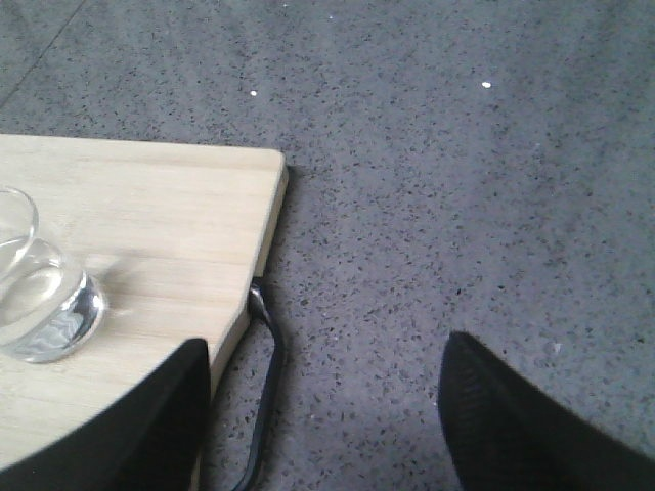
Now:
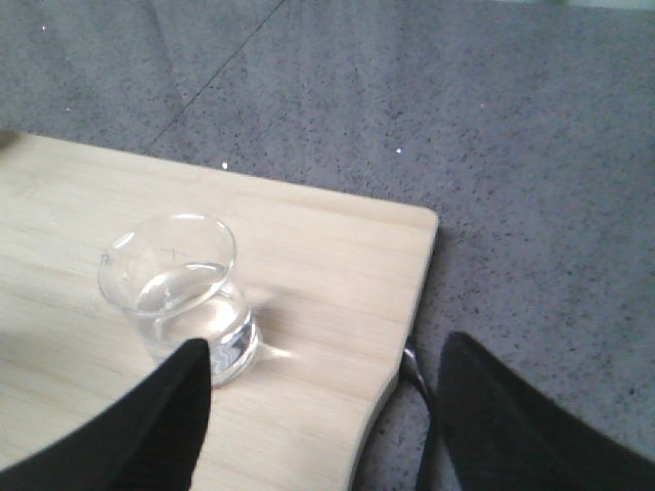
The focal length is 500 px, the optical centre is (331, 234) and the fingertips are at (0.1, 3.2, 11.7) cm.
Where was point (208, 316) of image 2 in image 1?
[42, 287]
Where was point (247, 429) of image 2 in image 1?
[94, 391]
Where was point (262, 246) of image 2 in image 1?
[106, 210]
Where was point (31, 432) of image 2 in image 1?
out of view
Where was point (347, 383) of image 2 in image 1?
[193, 330]
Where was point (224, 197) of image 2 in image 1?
[65, 165]
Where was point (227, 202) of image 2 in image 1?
[68, 169]
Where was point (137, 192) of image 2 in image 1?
out of view
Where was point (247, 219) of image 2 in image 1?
[89, 185]
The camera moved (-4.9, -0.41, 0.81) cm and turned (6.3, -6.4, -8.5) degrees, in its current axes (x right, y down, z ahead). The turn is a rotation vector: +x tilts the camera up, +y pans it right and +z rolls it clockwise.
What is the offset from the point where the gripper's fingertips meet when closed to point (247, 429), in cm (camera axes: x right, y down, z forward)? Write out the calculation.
Match in image 1: (94, 391)
Lens distortion: small
Corrected for the turn = (94, 391) rotated by (-6.3, 6.4, 8.5) degrees = (128, 411)
Shift in x = 128 - 247 = -119 px
Pixels from centre = 128 - 331 = -203 px
Depth = (focal length * move right - pixels from centre * move ahead) / shift = (500 * (-4.9) - (-203) * 0.81) / (-119) = (-2450 - (-164.43)) / (-119) = -2285.57 / (-119) = 19.2 cm
Right of the camera = (x - centre x) * depth / focal length = (247 - 331) * 19.2 / 500 = -3.2 cm
Down from the camera = (y - centre y) * depth / focal length = (429 - 234) * 19.2 / 500 = 7.5 cm
Offset = (right, down, depth) - fingertips = (-3.2, 7.5, 19.2) - (0.1, 3.2, 11.7) = (-3.3, 4.3, 7.5) cm
If I closed now, would that point be between the fingertips? no
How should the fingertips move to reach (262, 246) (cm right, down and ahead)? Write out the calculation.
Match in image 1: (106, 210)
Lens distortion: small
Corrected for the turn = (106, 210) rotated by (-6.3, 6.4, 8.5) degrees = (172, 237)
Shift in x = 172 - 262 = -90 px
Pixels from centre = 172 - 331 = -159 px
Depth = (focal length * move right - pixels from centre * move ahead) / shift = (500 * (-4.9) - (-159) * 0.81) / (-90) = (-2450 - (-128.79)) / (-90) = -2321.21 / (-90) = 25.8 cm
Right of the camera = (x - centre x) * depth / focal length = (262 - 331) * 25.8 / 500 = -3.6 cm
Down from the camera = (y - centre y) * depth / focal length = (246 - 234) * 25.8 / 500 = 0.6 cm
Offset = (right, down, depth) - fingertips = (-3.6, 0.6, 25.8) - (0.1, 3.2, 11.7) = (-3.7, -2.6, 14.1) cm
If I closed now, would that point be between the fingertips? no
